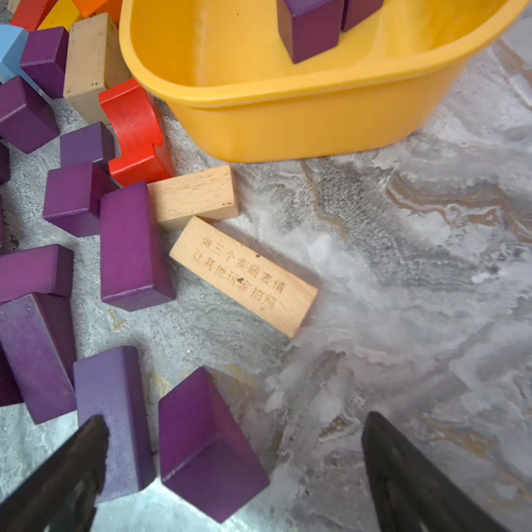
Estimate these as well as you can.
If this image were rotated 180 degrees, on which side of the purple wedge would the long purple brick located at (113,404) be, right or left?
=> right
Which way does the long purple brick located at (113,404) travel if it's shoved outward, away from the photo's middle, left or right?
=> left
